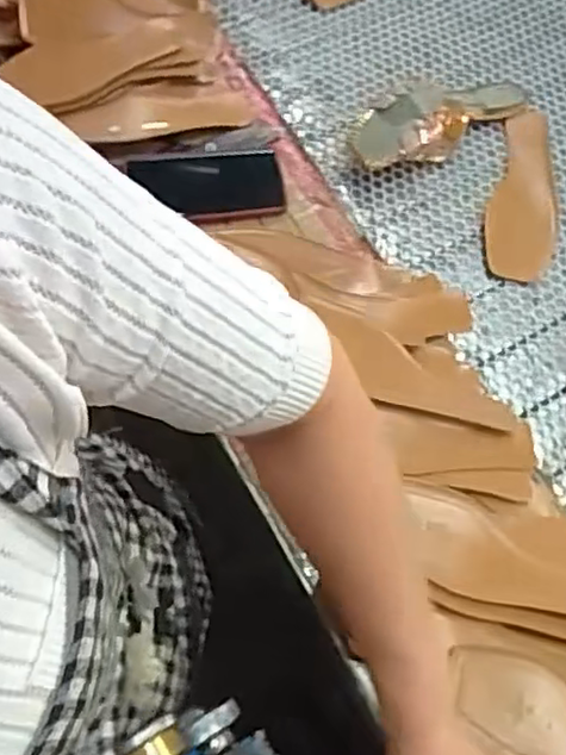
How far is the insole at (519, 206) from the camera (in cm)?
89.1
